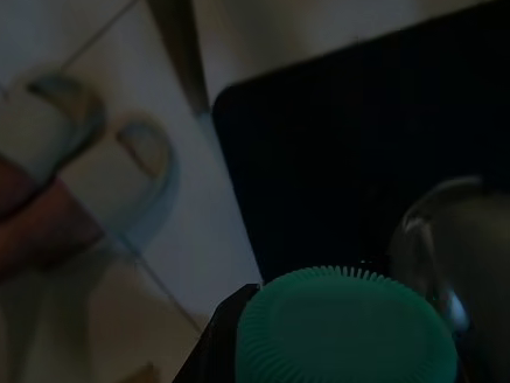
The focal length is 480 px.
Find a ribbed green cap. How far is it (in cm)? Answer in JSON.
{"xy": [347, 357], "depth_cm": 6.4}
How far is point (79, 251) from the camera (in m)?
0.641
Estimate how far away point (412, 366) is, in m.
0.064
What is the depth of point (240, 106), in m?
0.633
